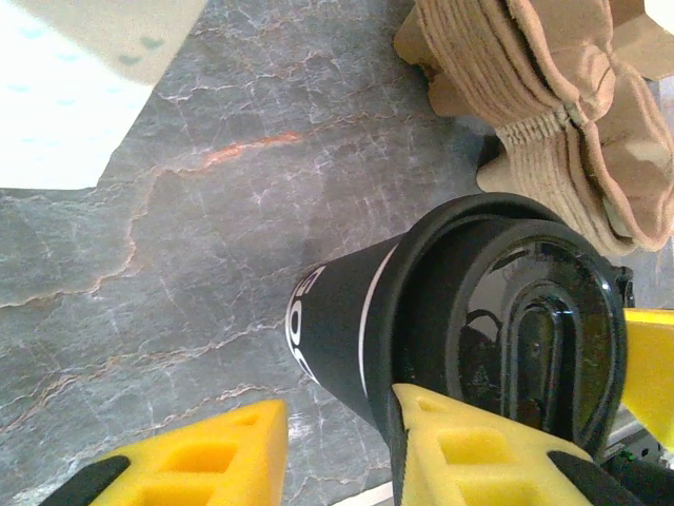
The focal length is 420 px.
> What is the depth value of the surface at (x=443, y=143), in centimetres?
The distance from the camera to the surface at (x=443, y=143) is 28.1 cm.
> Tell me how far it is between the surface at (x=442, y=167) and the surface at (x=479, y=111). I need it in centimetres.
Taking depth into account, the surface at (x=442, y=167) and the surface at (x=479, y=111) are 5.4 cm apart.
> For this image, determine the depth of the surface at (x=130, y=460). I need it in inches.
The surface at (x=130, y=460) lies at roughly 2.5 in from the camera.
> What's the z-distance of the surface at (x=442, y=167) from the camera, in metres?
Looking through the camera, the surface at (x=442, y=167) is about 0.279 m away.
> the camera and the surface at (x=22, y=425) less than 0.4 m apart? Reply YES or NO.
YES
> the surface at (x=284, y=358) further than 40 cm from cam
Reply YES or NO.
NO
